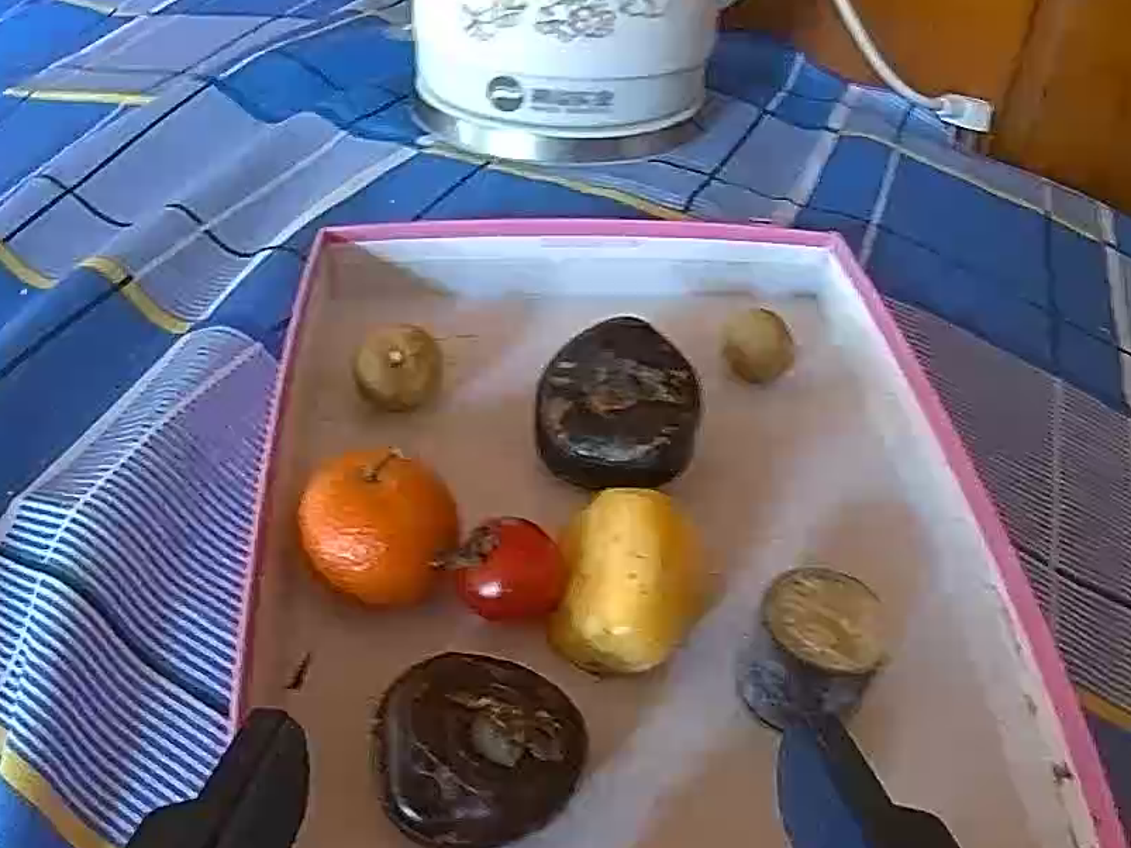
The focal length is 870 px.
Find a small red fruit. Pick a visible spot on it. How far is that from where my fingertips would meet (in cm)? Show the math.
Where the fingertips would meet: pixel (539, 720), depth ≈ 13.1 cm
Small red fruit: pixel (511, 564), depth ≈ 20.1 cm
Forward = object depth − fingertip depth = 20.1 − 13.1 = 7.0 cm
Right of the fingertips ≈ -0.7 cm
Down from the fingertips ≈ -1.8 cm
Straight-line distance = √(forward² + right² + down²) = √(7.0² + (-0.7)² + (-1.8)²) = 7.3 cm
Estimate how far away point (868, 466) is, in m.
0.257
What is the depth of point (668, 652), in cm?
20.0
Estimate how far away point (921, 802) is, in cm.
18.6
